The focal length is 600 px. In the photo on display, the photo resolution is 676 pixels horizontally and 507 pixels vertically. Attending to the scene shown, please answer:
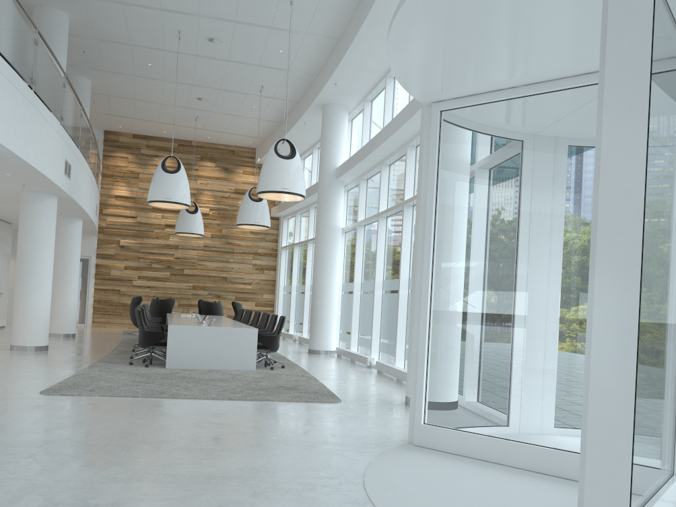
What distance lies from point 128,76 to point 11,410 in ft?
37.8

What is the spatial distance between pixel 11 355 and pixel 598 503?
35.1ft

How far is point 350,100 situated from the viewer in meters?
14.6

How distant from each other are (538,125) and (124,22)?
33.7 ft

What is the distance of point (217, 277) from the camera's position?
21231 mm

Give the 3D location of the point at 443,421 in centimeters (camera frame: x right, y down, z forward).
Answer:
(93, 148, 517)

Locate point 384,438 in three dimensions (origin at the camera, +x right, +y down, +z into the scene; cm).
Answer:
(44, 174, 552)

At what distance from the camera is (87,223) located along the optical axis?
55.4 feet

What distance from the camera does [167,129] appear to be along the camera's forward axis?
20114 mm

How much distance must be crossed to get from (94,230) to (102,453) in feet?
50.6

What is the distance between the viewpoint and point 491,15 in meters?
3.91

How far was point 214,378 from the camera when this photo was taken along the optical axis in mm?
8918

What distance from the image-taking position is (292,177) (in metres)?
10.4

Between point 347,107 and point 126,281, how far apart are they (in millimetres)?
10300

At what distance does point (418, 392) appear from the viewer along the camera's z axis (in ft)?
17.4

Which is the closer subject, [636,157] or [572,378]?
[636,157]

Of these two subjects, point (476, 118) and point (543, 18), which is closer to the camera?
point (543, 18)

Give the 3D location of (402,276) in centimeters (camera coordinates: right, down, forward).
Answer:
(117, 42, 1089)

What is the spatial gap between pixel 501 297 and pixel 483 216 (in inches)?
28.4

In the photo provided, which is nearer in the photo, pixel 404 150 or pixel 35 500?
pixel 35 500

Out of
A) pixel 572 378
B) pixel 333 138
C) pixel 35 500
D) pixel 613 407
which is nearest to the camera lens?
pixel 613 407

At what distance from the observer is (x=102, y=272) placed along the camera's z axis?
20.3m

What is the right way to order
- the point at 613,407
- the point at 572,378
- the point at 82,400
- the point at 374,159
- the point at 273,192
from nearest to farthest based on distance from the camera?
the point at 613,407 < the point at 572,378 < the point at 82,400 < the point at 273,192 < the point at 374,159
